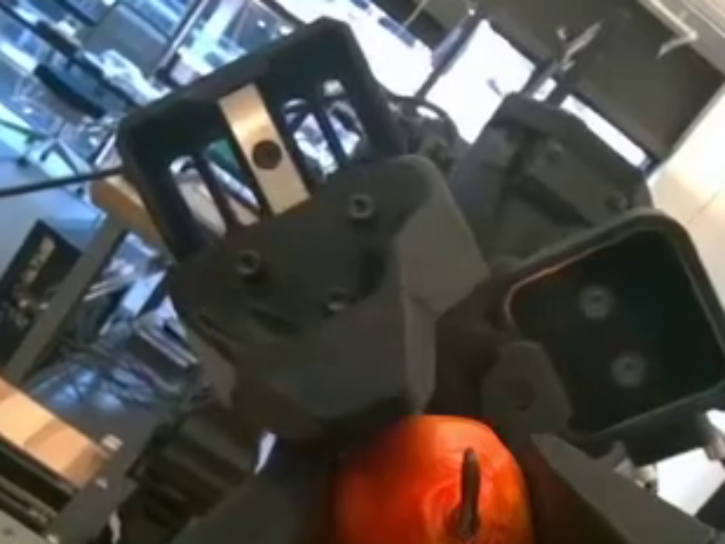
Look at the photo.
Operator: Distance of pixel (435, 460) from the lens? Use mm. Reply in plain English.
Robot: About 95 mm.
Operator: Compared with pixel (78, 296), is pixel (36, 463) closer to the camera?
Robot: Yes
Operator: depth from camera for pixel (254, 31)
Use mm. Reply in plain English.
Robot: Close to 4386 mm.
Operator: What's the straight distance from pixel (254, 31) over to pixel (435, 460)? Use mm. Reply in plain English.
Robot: Around 4544 mm.
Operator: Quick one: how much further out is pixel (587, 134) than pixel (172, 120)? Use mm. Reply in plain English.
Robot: About 76 mm further away.
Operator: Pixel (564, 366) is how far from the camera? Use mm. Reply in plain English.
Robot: The camera is 188 mm from pixel (564, 366).
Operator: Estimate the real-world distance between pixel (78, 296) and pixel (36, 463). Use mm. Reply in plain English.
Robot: That's roughly 1282 mm.
